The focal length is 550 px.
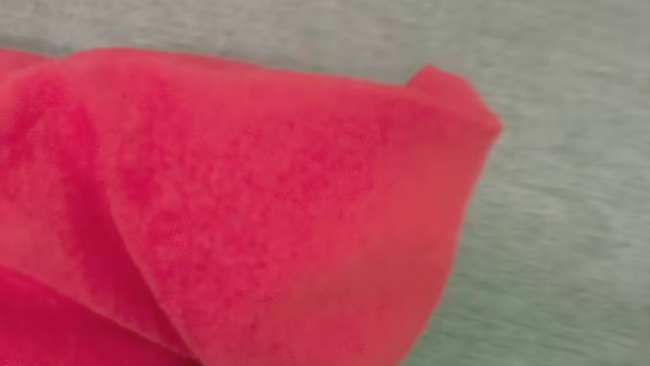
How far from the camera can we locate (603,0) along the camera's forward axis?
14.2cm

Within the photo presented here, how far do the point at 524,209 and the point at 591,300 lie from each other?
0.025 m

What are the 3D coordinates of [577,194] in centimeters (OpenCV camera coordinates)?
(5.5, 0.3, 13.0)

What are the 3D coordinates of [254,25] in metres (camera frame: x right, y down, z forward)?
(-0.018, -0.037, 0.143)

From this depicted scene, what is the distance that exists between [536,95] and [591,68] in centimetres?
1.3

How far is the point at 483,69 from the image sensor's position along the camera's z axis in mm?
138

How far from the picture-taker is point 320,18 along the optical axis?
0.143 m

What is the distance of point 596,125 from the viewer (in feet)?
0.440

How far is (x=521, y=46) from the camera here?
13.9 cm

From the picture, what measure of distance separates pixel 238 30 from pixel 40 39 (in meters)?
0.052

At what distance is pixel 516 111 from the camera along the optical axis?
13.5cm

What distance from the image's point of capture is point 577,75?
137mm

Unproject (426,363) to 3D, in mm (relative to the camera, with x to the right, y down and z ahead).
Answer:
(23, 40, 123)

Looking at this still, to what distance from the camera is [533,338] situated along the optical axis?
4.85 inches

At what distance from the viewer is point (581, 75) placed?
0.137 meters
